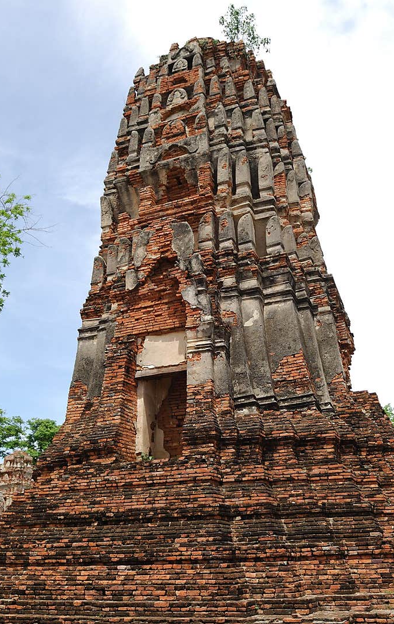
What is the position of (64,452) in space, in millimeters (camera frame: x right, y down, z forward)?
(-2590, 2763, 9822)

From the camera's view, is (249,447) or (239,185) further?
(239,185)

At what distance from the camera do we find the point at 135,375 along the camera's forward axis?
35.6 ft

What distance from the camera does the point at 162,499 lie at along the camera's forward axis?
8.01m

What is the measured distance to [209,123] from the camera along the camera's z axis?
14.4m

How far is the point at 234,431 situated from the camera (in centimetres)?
893

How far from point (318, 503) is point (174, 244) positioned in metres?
6.64

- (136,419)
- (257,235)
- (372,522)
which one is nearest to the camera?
(372,522)

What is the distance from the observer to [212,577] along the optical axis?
261 inches

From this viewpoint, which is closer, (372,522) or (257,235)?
(372,522)

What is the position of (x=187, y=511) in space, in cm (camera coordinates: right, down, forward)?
(-14, 309, 762)

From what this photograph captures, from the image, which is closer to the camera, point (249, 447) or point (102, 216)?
point (249, 447)

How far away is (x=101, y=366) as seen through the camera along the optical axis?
11531mm

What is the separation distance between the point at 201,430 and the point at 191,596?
114 inches

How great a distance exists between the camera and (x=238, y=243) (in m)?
11.9

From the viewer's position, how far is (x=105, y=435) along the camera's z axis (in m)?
9.70

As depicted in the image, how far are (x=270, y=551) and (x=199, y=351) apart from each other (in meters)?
4.22

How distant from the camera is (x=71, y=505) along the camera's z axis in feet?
28.4

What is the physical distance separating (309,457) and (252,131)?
31.6 feet

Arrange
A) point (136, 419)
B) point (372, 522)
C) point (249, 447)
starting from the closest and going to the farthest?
1. point (372, 522)
2. point (249, 447)
3. point (136, 419)

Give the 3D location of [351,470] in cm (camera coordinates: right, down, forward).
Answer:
(272, 278, 854)

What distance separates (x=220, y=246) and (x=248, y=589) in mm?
7454

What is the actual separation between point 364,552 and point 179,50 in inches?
632
